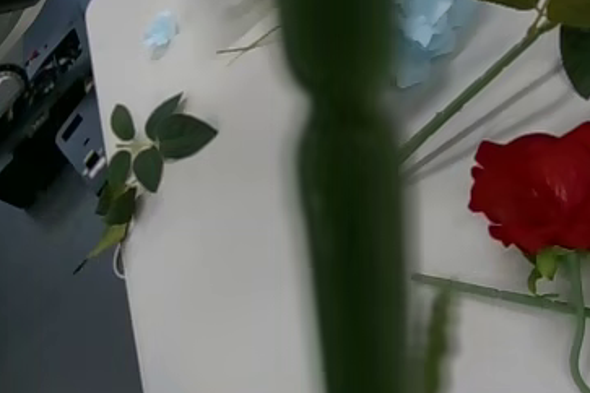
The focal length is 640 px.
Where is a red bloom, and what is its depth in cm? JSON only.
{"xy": [574, 190], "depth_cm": 31.0}
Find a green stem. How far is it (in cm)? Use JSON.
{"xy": [451, 111], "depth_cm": 42.3}
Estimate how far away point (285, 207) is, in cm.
50.8
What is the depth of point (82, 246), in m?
2.132
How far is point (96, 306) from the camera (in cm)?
192.8
